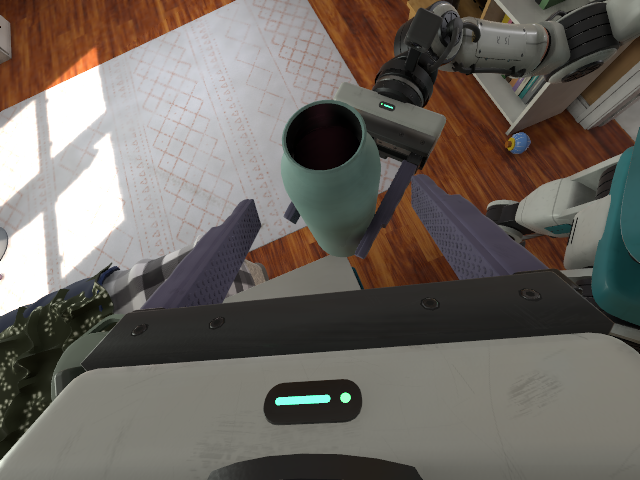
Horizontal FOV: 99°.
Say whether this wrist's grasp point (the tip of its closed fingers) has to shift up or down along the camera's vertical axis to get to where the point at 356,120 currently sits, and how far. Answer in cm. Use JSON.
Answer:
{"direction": "up", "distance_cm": 5.7}

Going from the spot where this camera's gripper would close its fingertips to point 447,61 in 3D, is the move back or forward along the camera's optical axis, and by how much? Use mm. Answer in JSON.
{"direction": "forward", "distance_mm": 113}

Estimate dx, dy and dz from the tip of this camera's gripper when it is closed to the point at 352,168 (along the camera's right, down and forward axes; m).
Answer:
(0.013, -0.021, -0.017)

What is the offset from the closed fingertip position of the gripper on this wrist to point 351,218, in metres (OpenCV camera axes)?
(0.019, 0.010, 0.033)

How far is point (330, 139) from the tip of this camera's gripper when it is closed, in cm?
8.6

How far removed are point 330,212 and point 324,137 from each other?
8.3 cm

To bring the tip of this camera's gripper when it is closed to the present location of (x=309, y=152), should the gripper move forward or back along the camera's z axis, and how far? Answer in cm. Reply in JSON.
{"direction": "forward", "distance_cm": 6.2}

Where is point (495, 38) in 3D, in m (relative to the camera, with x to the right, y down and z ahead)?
(0.224, -0.257, 0.347)

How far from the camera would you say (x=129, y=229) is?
1.594 m

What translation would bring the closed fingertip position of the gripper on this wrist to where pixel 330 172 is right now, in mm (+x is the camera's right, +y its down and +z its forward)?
(-2, -17, -24)

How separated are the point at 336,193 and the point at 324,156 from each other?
0.095m

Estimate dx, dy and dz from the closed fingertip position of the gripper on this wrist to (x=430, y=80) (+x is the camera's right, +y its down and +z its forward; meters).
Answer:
(0.114, -0.149, 0.096)

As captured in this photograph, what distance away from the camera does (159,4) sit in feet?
6.885

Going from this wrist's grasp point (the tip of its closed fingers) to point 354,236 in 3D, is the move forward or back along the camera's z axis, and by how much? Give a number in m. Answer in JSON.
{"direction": "forward", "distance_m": 0.093}

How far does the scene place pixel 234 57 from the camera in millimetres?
1835

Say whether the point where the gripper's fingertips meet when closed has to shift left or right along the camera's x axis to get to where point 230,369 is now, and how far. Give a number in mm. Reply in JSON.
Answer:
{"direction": "left", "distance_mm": 30}

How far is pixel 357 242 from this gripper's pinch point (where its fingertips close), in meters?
0.134

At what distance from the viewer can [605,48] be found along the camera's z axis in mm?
393

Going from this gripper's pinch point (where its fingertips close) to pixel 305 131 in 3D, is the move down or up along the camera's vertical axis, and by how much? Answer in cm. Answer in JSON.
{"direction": "up", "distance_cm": 5.9}

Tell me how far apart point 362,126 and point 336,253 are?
0.683ft
